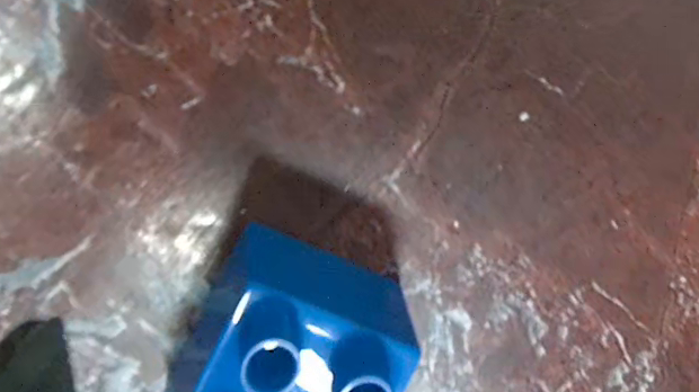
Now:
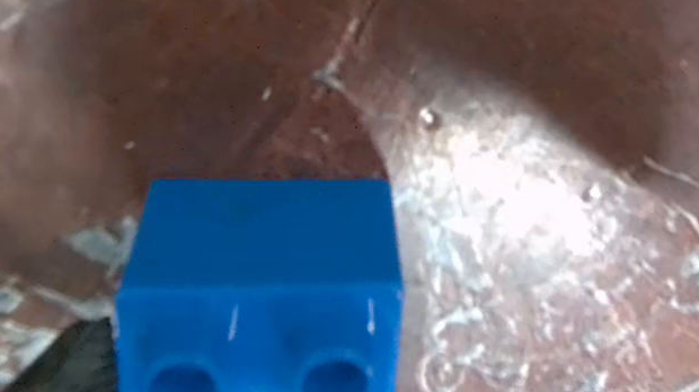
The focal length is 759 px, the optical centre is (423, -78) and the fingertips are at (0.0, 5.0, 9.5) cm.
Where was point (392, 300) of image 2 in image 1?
[409, 360]
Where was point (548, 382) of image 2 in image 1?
out of view
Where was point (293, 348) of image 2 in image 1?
[361, 369]
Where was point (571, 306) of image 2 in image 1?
out of view
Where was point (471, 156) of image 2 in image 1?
[475, 260]
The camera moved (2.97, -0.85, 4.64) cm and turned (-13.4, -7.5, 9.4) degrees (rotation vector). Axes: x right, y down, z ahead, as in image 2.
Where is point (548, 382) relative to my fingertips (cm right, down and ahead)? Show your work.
Match in image 1: out of view, so can't triangulate
Estimated depth ~ 11.9 cm
Right of the camera ~ 2.0 cm
Down from the camera ~ 6.8 cm
Offset = (right, down, depth) - fingertips = (2.0, 6.8, 11.9) - (0.0, 5.0, 9.5) = (2.0, 1.8, 2.4) cm
Would closing now pinch that exact spot? no
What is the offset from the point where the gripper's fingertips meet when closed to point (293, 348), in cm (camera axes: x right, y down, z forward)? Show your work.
Match in image 1: (361, 369)
Lens distortion: small
Corrected for the turn = (361, 369) rotated by (13.4, 7.5, -9.4) degrees = (515, 153)
Shift in x = 515 - 293 = 222 px
Pixels from centre = 515 - 423 = 92 px
Depth = (focal length * move right - pixels from centre * move ahead) / shift = (759 * 2.97 - 92 * 4.64) / 222 = (2254.23 - 426.88) / 222 = 1827.35 / 222 = 8.2 cm
Right of the camera ~ -1.4 cm
Down from the camera ~ 4.3 cm
Offset = (right, down, depth) - fingertips = (-1.4, 4.3, 8.2) - (0.0, 5.0, 9.5) = (-1.4, -0.7, -1.3) cm
Would closing now pinch that exact spot? maybe
